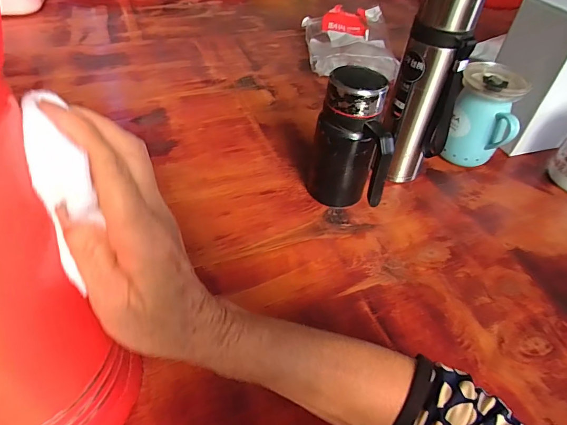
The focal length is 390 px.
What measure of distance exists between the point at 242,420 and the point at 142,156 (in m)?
0.226

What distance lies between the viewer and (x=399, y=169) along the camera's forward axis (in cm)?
53.3

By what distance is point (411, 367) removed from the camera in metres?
0.258

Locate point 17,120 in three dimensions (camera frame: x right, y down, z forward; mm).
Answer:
(-114, -39, 168)

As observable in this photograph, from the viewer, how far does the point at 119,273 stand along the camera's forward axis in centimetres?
18.7

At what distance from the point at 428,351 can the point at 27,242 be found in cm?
32.7

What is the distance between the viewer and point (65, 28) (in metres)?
0.851

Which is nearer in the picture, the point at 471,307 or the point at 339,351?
the point at 339,351

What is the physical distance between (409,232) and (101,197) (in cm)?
37.3

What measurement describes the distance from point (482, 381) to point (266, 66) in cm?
62.6

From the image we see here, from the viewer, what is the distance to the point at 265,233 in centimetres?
44.8

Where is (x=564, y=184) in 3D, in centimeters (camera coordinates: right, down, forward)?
(39.4, -4.0, 55.0)

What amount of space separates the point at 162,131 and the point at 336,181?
0.897ft

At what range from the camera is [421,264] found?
436 millimetres

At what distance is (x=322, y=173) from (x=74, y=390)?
12.90 inches

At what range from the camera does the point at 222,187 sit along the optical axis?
0.502 meters

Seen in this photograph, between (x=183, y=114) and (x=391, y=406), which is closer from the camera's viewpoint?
(x=391, y=406)

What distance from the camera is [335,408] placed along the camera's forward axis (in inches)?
9.82

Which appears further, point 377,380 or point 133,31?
point 133,31

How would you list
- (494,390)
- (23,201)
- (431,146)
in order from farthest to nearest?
1. (431,146)
2. (494,390)
3. (23,201)

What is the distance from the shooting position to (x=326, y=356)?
24.3cm

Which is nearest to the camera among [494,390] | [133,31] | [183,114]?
[494,390]

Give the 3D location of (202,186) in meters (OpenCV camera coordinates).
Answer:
(-0.103, -0.032, 0.497)
